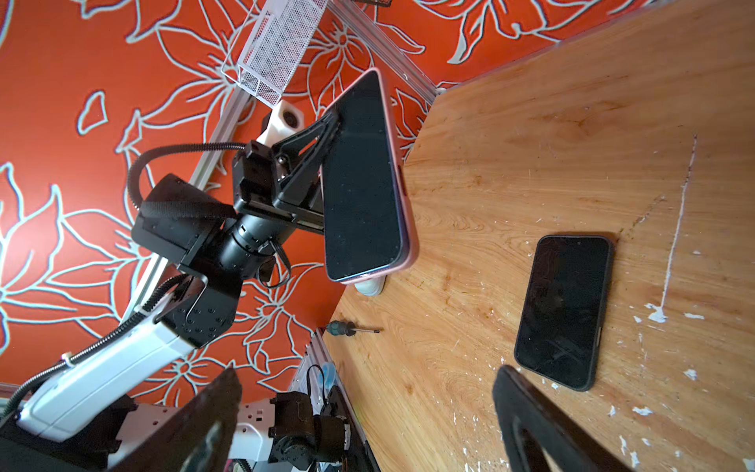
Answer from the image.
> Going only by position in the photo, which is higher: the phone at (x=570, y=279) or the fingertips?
the phone at (x=570, y=279)
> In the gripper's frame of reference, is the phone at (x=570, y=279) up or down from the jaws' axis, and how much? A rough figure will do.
4in down
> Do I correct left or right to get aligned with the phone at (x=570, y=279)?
right
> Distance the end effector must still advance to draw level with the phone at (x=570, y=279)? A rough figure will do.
approx. 7in
